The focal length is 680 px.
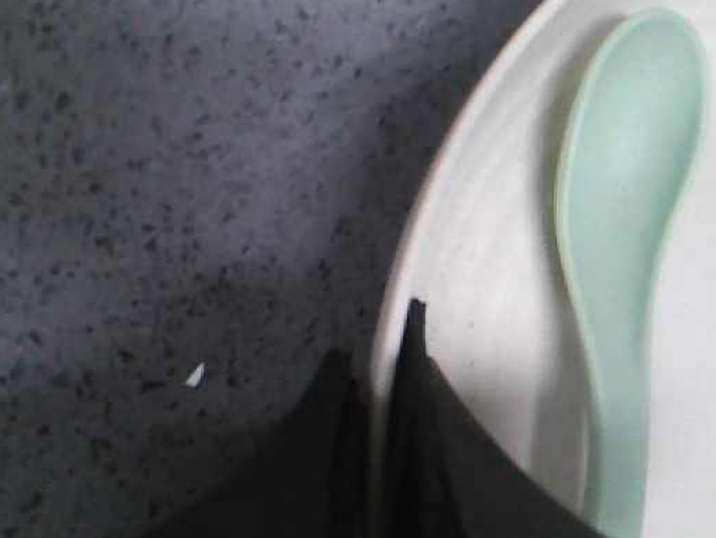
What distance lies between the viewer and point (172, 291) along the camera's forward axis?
0.459ft

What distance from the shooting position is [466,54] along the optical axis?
165 millimetres

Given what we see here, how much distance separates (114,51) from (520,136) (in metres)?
0.09

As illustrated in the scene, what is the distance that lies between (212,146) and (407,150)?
0.147ft

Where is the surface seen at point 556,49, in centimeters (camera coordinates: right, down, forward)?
(4.4, -4.8, 14.7)

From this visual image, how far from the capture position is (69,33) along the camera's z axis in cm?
13.6

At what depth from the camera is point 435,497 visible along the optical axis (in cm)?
7.6

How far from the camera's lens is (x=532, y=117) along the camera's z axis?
0.497 ft

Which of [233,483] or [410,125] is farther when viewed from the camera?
[410,125]

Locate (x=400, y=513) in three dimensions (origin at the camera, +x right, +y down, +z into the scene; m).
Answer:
(0.006, 0.035, 0.100)

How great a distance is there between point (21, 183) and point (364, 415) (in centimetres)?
7.8

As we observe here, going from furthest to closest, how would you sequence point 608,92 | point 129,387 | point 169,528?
1. point 608,92
2. point 129,387
3. point 169,528

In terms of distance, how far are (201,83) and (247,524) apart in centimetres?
10.2

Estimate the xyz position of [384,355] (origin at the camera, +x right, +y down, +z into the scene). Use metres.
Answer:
(0.004, 0.014, 0.114)

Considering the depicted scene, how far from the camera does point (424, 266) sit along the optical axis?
143mm

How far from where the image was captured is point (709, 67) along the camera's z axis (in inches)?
6.77

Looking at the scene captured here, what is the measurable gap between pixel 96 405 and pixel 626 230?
125 millimetres

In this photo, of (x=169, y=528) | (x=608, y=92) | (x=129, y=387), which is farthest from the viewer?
(x=608, y=92)

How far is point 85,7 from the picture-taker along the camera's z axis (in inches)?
5.40

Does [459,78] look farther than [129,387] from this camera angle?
Yes

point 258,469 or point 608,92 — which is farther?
point 608,92

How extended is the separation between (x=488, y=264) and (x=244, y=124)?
2.41 inches

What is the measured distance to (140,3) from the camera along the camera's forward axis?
0.14 m
